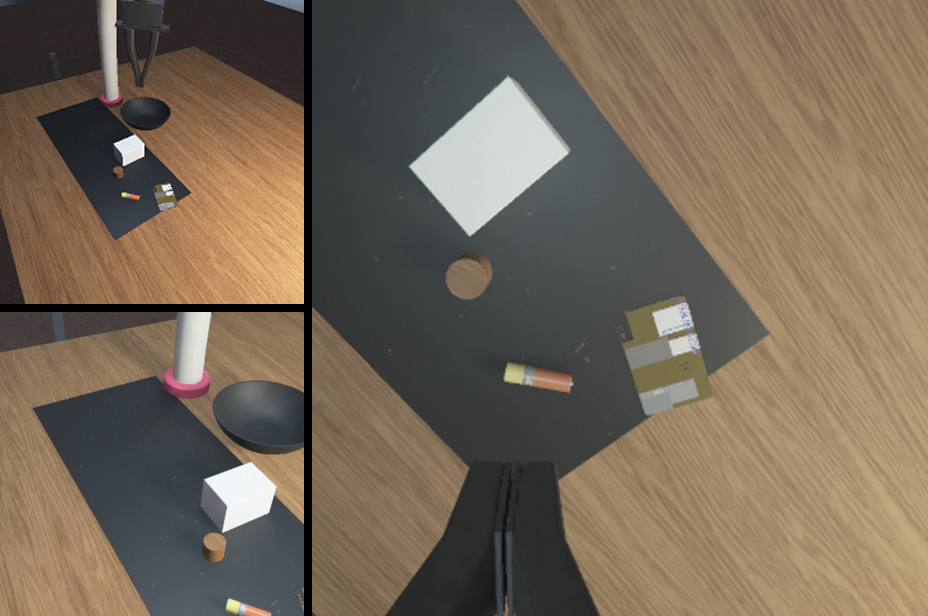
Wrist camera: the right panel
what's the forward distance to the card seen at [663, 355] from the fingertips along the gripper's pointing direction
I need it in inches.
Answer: Approx. 11.5 inches.
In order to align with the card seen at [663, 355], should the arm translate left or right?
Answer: Right.
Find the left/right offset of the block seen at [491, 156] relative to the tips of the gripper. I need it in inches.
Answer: Left: 1.2 inches.
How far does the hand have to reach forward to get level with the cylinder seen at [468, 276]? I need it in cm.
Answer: Approx. 27.6 centimeters.
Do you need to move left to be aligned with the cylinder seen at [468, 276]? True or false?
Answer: True.
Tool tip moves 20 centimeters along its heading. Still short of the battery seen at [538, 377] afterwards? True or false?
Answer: True.
